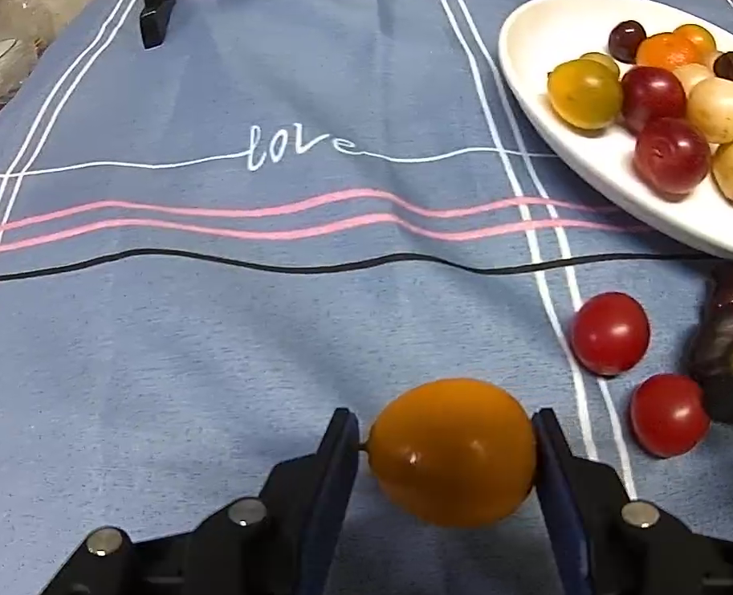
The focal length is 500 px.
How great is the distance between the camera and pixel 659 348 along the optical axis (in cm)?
18.0

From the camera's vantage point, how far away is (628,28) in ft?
0.860

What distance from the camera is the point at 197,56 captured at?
0.309 metres

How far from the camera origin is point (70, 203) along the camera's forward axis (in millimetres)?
235

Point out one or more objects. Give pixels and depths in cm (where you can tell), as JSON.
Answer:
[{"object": "plate", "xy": [571, 26], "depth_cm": 28.0}, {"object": "orange fruit", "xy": [452, 453], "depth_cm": 9.9}, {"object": "thin black cable", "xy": [201, 257]}]

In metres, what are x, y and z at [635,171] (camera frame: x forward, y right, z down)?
(0.222, 0.137, -0.066)

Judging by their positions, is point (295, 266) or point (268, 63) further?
point (268, 63)

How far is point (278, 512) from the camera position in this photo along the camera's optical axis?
8.4cm

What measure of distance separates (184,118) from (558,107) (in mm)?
214

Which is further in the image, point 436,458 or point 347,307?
point 347,307

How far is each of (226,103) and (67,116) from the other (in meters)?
0.125

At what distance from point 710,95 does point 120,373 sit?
30.6 cm

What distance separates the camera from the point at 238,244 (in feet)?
0.710

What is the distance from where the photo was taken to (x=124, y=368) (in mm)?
188

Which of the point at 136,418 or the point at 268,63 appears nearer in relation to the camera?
the point at 136,418

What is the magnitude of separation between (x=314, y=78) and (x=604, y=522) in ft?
0.917

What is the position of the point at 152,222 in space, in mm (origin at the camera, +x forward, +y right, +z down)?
(225, -106, -36)

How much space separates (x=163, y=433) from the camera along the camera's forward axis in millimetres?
174
